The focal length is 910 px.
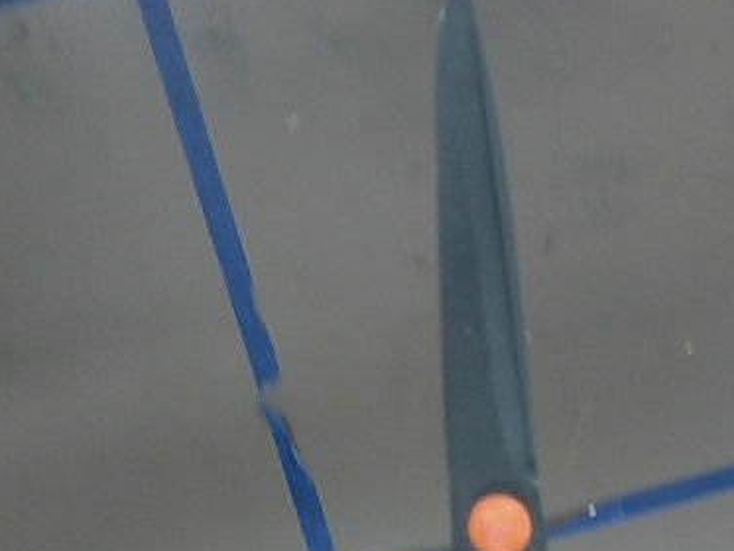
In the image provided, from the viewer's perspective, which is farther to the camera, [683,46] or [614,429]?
[614,429]

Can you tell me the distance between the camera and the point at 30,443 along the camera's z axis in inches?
13.74

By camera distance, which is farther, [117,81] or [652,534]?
[652,534]

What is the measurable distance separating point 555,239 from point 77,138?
17.5cm

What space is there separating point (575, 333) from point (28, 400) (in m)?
0.21

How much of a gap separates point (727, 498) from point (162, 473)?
0.22 m

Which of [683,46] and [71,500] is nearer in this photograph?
[683,46]

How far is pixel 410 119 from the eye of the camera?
33.0 cm

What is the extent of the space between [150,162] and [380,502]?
0.502ft

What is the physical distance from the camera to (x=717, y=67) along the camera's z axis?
0.33 m

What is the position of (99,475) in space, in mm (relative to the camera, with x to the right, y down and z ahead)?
(-101, 76, 351)

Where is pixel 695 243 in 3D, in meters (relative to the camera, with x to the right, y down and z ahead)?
(0.122, -0.012, 0.335)

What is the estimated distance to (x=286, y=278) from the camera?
0.34 m

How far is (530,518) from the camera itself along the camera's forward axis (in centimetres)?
14.4

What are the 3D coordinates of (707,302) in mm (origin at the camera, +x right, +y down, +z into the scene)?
(128, 10, 338)

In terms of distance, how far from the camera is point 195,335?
0.34m

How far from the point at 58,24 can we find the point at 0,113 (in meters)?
0.04

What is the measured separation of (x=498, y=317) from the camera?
15.2 cm

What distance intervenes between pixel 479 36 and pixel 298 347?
0.13 metres

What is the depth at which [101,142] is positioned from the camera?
332 mm

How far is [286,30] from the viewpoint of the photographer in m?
0.33
